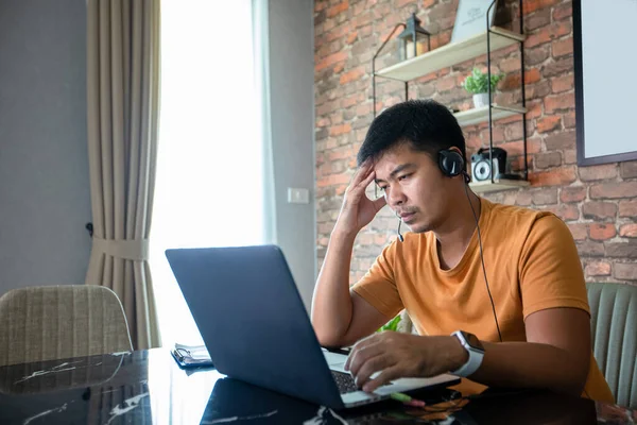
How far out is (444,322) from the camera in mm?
1382

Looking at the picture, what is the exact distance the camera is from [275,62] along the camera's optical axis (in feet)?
12.1

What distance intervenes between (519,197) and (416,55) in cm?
91

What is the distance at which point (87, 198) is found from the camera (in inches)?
118

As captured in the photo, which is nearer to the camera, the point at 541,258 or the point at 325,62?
the point at 541,258

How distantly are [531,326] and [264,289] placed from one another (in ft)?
1.86

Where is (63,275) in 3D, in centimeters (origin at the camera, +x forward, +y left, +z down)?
(289, 130, 32)

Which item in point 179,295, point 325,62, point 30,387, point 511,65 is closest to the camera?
point 30,387

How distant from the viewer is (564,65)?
2.38 metres

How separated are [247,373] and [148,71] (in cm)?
242

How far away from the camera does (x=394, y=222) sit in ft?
10.4

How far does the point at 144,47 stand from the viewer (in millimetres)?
3021

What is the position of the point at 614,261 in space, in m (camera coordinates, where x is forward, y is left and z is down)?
(2.20, -1.15, 0.19)

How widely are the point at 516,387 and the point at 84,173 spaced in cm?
263

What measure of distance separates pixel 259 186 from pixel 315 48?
3.52 ft

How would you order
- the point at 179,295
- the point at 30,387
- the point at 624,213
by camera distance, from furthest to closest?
the point at 179,295 → the point at 624,213 → the point at 30,387

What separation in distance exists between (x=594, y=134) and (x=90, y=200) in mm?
2422

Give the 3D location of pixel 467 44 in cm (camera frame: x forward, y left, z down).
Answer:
(261, -68, -77)

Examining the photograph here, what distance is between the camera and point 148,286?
299 centimetres

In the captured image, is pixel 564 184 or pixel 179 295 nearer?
pixel 564 184

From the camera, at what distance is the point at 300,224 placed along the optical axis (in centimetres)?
374

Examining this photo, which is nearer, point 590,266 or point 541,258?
point 541,258

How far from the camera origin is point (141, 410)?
2.83 ft
